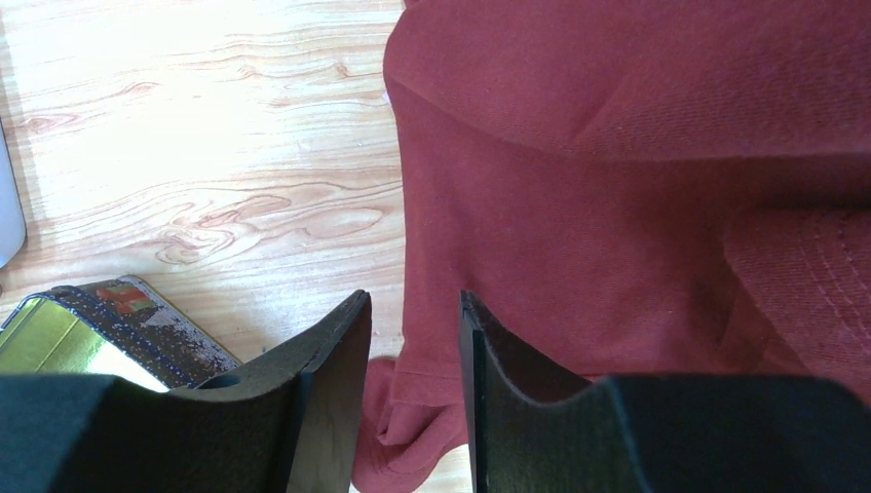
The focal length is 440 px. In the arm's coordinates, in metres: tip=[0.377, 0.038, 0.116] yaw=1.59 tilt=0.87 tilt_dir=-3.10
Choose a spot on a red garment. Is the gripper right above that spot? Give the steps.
Red garment: at (636, 133)
Spot straight below the gripper: (422, 286)
Gap right in the picture ≈ 0.054 m
Gap up in the picture ≈ 0.045 m
Picture right, in the arm's axes = (cos(yaw), sin(yaw)) = (cos(1.59), sin(1.59)) = (-0.019, 1.000)
Picture up, in the arm's axes = (-sin(yaw), cos(yaw)) = (-1.000, -0.019)
Move = gap right * picture right + gap up * picture up = 0.054 * (-0.019, 1.000) + 0.045 * (-1.000, -0.019) = (-0.046, 0.053) m
Goal = tip + move = (0.377, 0.038) + (-0.046, 0.053) = (0.331, 0.091) m
Length of the move = sqrt((-0.046)^2 + 0.053^2) = 0.070 m
Lined up (within 0.02 m)? 0.070 >= 0.02, so no
